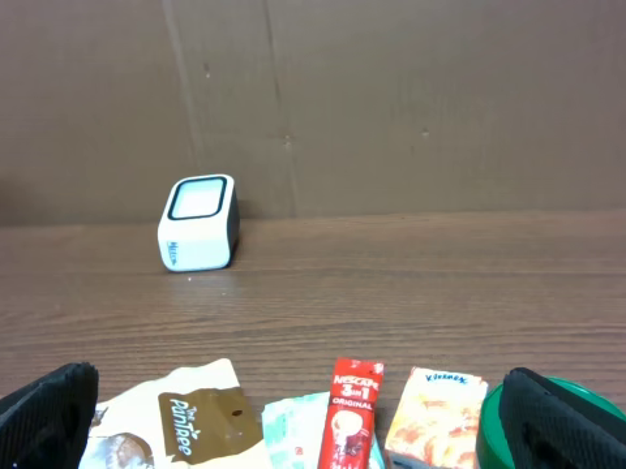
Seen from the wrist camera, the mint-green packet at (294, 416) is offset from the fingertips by 0.5 cm to the left.
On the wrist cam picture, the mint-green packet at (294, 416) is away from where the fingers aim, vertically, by 15.9 cm down.
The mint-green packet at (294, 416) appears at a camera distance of 28.4 cm.
